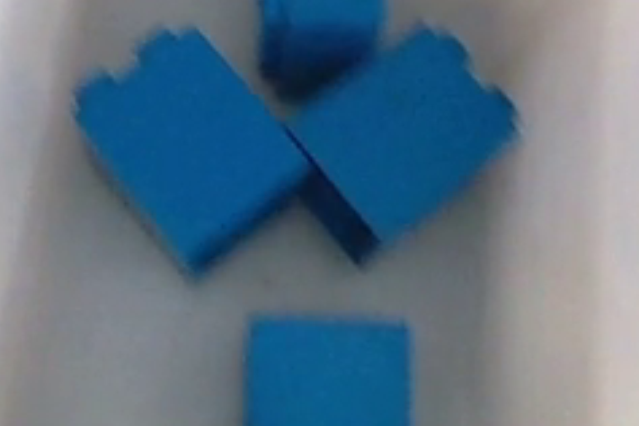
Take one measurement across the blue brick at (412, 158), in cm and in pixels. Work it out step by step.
True size ≈ 3.3 cm
Opposite edges: (348, 77), (447, 202)
Size in pixels = √((447 - 348)² + (202 - 77)²) = 159 px
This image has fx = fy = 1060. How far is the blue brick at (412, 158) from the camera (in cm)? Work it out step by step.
Distance from the camera = focal length · true size / size in pixels = 1060 · 3.3 / 159 = 22.0 cm
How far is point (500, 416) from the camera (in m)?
0.211
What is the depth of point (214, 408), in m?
0.229
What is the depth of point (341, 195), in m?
0.214
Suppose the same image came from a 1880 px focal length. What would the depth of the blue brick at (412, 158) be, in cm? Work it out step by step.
Distance from the camera = focal length · true size / size in pixels = 1880 · 3.3 / 159 = 39.0 cm
